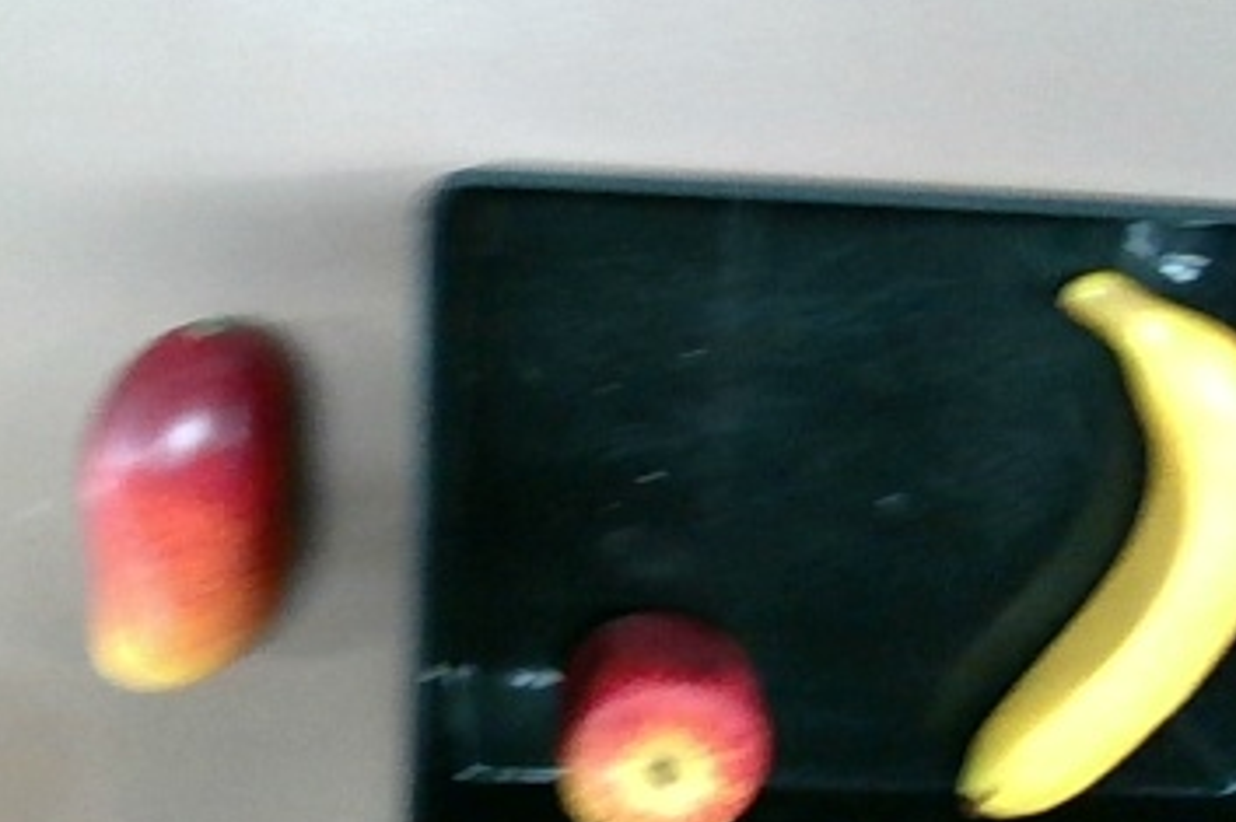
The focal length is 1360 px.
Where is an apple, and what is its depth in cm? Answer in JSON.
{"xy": [663, 736], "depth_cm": 42.4}
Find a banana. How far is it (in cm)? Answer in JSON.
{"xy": [1143, 543], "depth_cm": 46.8}
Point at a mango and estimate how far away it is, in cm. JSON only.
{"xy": [187, 501], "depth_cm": 39.9}
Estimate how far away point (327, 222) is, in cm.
43.5
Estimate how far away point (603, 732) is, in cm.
42.7
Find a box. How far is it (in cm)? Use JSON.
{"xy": [463, 578], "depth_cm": 47.2}
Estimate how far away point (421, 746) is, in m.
0.40
